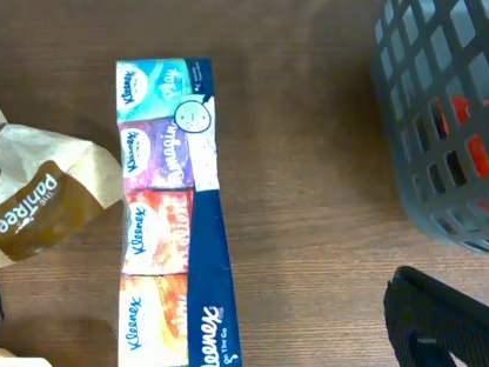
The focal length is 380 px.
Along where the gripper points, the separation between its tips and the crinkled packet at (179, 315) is 3.6 in.
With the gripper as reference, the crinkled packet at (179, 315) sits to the left.
